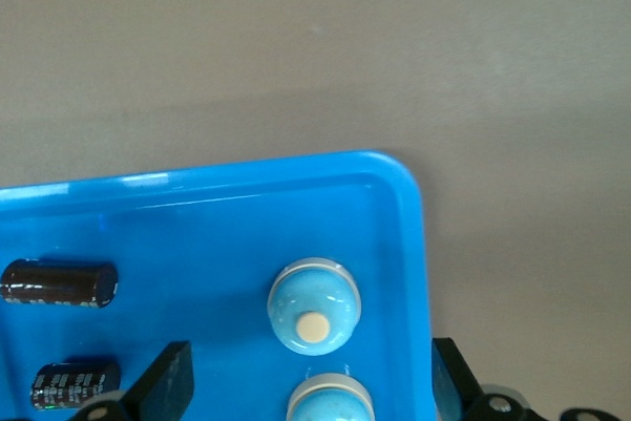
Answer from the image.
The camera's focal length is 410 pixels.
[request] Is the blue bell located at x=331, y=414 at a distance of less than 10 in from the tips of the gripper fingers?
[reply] yes
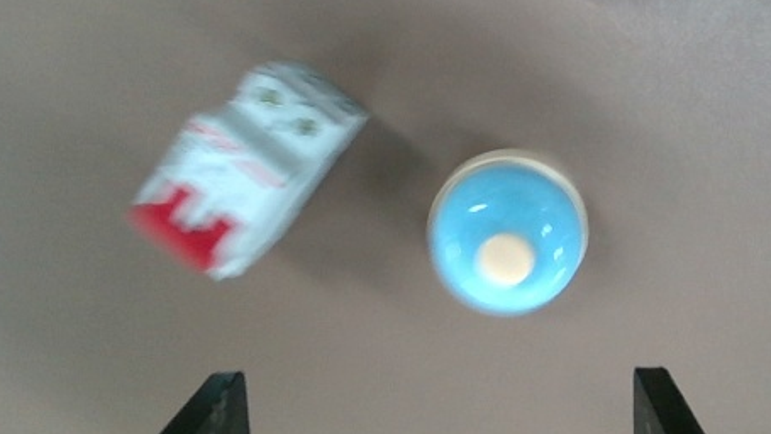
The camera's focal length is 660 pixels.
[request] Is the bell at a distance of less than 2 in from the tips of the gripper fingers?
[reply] no
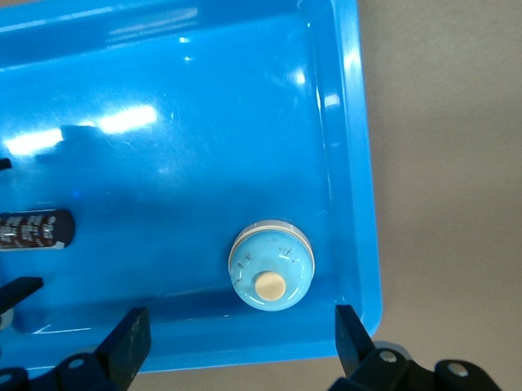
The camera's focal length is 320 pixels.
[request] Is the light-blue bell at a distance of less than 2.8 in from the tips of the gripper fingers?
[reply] yes
